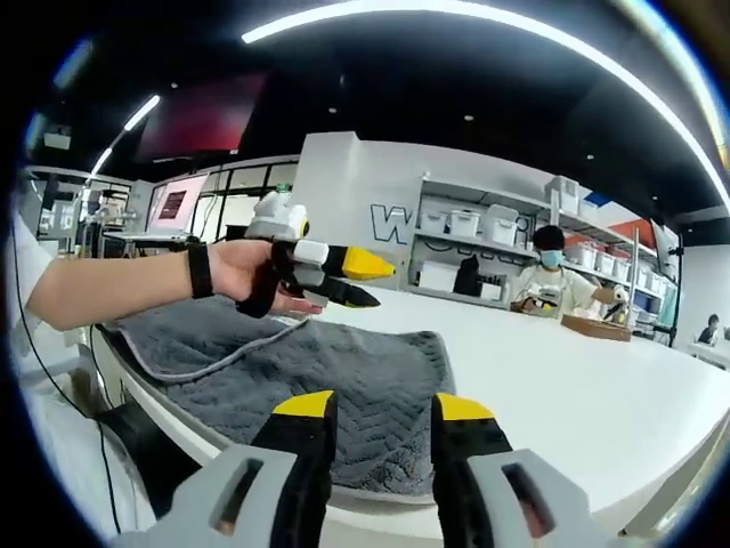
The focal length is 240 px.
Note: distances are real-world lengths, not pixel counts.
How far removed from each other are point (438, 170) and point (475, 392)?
307.0cm

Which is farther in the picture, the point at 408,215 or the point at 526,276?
the point at 408,215

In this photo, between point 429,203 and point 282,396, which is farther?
point 429,203

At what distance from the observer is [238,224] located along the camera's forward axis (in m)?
3.808

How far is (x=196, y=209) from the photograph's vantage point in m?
3.960

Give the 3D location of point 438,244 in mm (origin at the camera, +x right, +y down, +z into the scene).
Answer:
(728, -496, 2829)

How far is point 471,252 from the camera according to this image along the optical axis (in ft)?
9.100

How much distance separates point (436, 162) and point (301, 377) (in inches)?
124.92

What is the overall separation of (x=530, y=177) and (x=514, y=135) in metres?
0.702

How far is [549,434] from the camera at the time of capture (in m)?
0.152

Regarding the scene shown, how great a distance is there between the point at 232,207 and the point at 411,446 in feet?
16.151

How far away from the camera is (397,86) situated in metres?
1.879

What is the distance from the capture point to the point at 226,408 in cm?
14.0

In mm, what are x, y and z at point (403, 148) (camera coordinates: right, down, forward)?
(329, -1822, 2826)

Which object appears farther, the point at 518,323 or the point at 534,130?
the point at 534,130

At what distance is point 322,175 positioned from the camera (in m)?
2.788

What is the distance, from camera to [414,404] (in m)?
0.208
